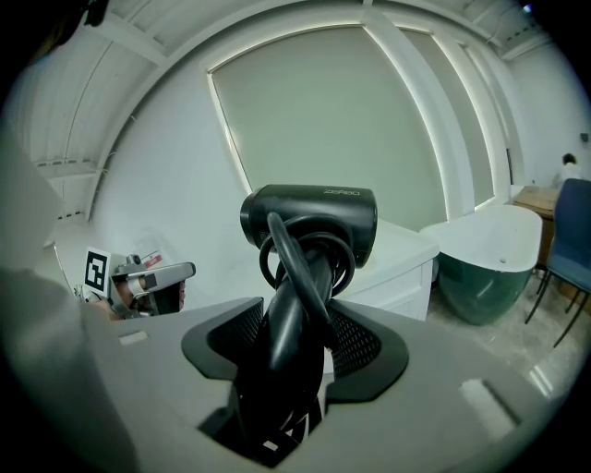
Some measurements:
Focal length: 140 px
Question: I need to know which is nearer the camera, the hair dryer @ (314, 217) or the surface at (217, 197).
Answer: hair dryer @ (314, 217)

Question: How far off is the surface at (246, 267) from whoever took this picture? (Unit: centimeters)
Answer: 93.2

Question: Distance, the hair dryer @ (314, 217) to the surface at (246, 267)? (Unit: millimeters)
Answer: 928

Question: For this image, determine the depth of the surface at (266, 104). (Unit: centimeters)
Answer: 81.2

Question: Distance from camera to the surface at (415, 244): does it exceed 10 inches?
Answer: yes

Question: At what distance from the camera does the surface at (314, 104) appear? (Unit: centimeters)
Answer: 79.2

